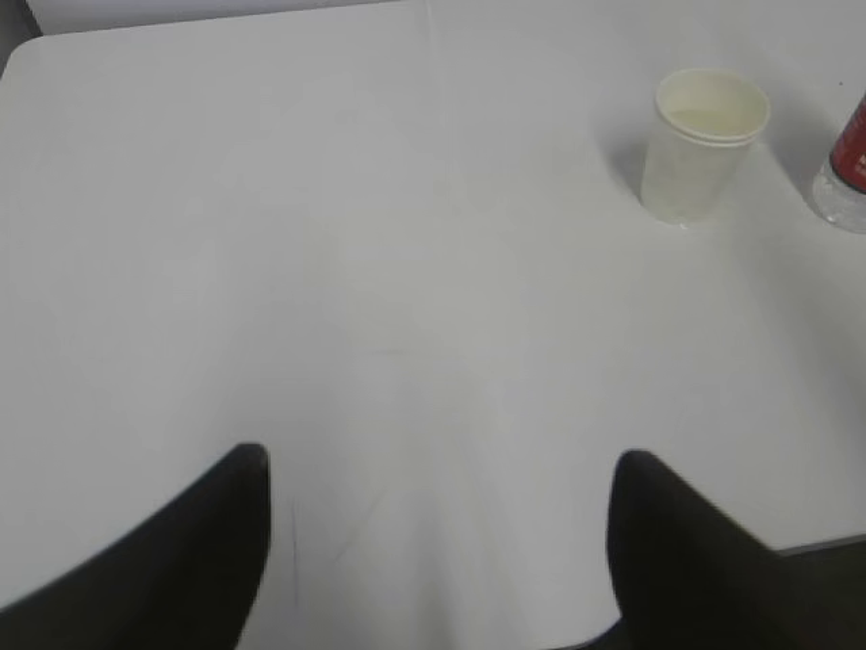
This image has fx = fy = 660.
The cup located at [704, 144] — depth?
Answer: Depth: 38.4 centimeters.
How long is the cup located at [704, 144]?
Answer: I make the cup located at [704, 144] about 9.6 centimeters.
